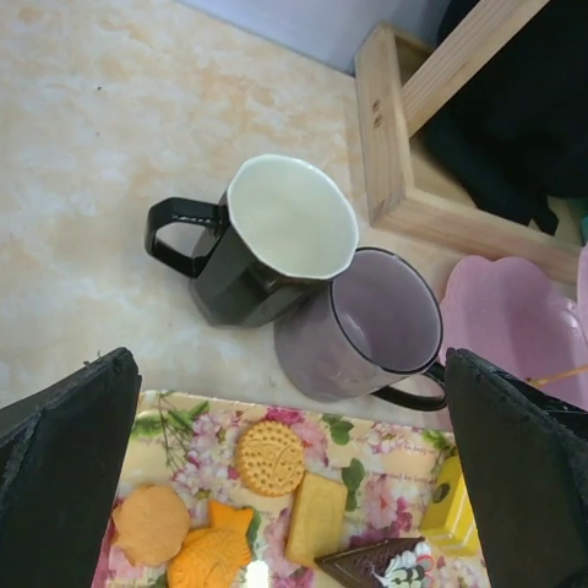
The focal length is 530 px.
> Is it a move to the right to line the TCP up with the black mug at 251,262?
no
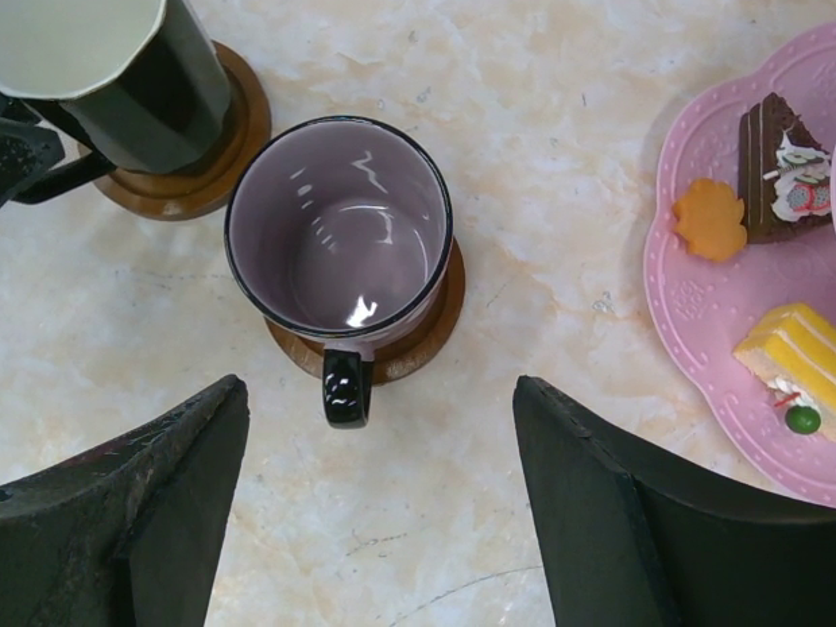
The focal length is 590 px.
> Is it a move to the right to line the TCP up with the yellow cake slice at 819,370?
yes
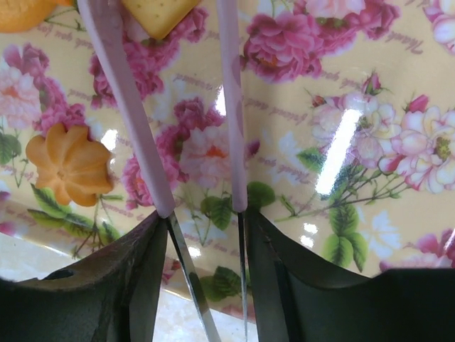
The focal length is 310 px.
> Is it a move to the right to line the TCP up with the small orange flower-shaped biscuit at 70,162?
no
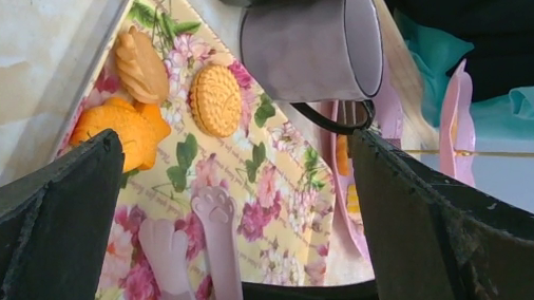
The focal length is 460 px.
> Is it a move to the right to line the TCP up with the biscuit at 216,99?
no
